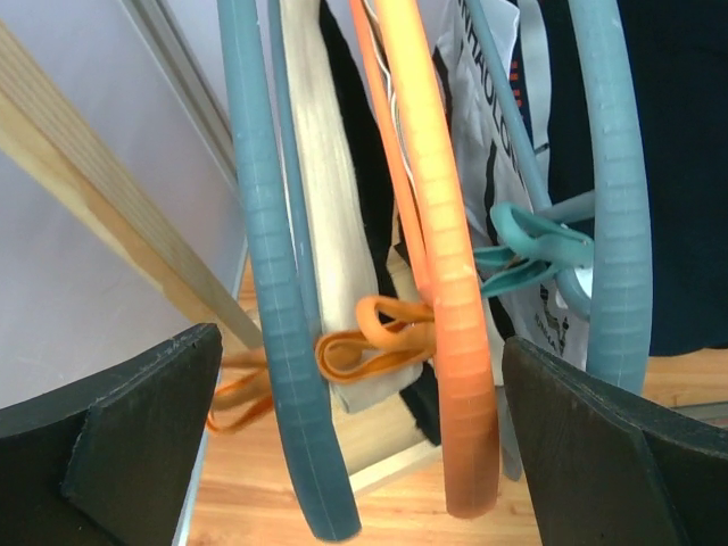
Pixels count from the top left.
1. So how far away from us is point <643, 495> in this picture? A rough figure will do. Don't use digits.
Seven centimetres
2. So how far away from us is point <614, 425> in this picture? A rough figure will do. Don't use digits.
Eight centimetres
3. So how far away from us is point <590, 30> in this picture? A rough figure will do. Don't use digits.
Twelve centimetres
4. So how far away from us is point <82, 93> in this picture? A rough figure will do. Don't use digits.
Forty-three centimetres
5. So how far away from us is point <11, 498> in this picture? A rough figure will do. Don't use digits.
Six centimetres
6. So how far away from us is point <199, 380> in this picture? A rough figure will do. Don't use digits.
Thirteen centimetres
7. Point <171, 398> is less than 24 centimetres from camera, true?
Yes
